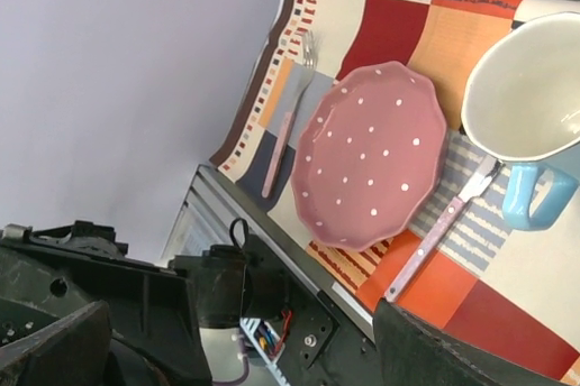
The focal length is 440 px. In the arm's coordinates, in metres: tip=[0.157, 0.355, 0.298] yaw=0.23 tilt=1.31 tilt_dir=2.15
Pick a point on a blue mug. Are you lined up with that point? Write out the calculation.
Blue mug: at (537, 107)
Going straight down, the gripper lands at: (546, 341)
Gap right in the image ≈ 0.038 m, after correcting for the viewing angle (in raw pixels, the point is left of the landing spot)
Gap up in the image ≈ 0.150 m
Image right, in the arm's axes = (cos(yaw), sin(yaw)) = (cos(0.23), sin(0.23)) = (0.974, 0.228)
Image up, in the arm's axes = (-sin(yaw), cos(yaw)) = (-0.228, 0.974)
Move = gap right × image right + gap up × image up = 0.038 × (0.974, 0.228) + 0.150 × (-0.228, 0.974) = (0.003, 0.155) m
Target = tip + move = (0.157, 0.355) + (0.003, 0.155) = (0.160, 0.510) m
Length of the move = √(0.003² + 0.155²) = 0.155 m
Lined up (within 0.02 m)? 0.155 ≥ 0.02, so no
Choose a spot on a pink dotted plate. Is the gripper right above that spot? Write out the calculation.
Pink dotted plate: at (370, 152)
Going straight down, the gripper lands at: (546, 341)
Gap right in the image ≈ -0.131 m
Gap up in the image ≈ 0.201 m
Image right, in the arm's axes = (cos(yaw), sin(yaw)) = (cos(0.23), sin(0.23)) = (0.974, 0.228)
Image up, in the arm's axes = (-sin(yaw), cos(yaw)) = (-0.228, 0.974)
Move = gap right × image right + gap up × image up = -0.131 × (0.974, 0.228) + 0.201 × (-0.228, 0.974) = (-0.173, 0.166) m
Target = tip + move = (0.157, 0.355) + (-0.173, 0.166) = (-0.016, 0.521) m
Length of the move = √((-0.173)² + 0.166²) = 0.240 m
Lined up (within 0.02 m)? 0.240 ≥ 0.02, so no
